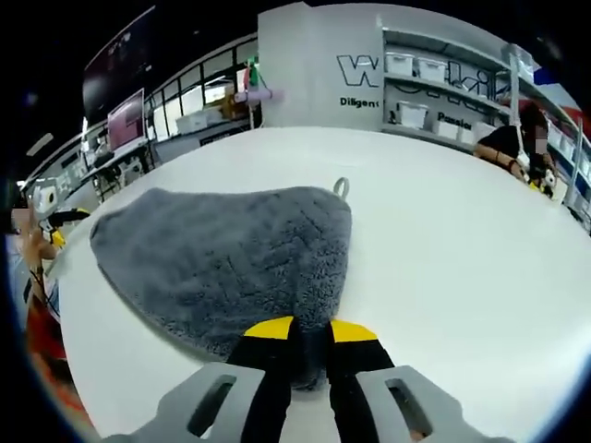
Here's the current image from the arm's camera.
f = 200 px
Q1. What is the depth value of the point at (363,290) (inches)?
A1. 5.8 inches

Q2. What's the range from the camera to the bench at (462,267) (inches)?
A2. 6.0 inches

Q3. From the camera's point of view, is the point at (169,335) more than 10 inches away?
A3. no

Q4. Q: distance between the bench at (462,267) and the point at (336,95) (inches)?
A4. 105.7 inches

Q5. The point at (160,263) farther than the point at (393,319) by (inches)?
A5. 1.2 inches

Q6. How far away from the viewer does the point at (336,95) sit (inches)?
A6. 83.2 inches

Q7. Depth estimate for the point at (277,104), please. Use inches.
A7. 90.0 inches

